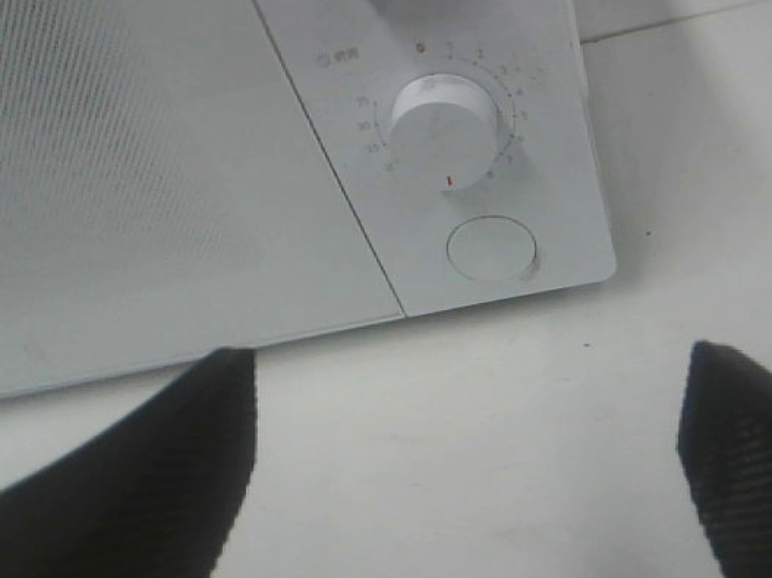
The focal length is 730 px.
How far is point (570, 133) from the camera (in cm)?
25.6
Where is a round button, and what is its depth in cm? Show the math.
Location: (490, 248)
Edges: (448, 249), (536, 249)
Apparent size = 536 − 448 = 88 px
Physical size ≈ 3.5 cm
Depth = focal length × physical size / apparent size = 730 × 3.5 / 88 = 29.0 cm
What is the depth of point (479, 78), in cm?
24.2
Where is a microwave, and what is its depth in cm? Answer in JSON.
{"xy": [295, 116], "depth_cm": 25.4}
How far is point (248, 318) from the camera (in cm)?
31.8
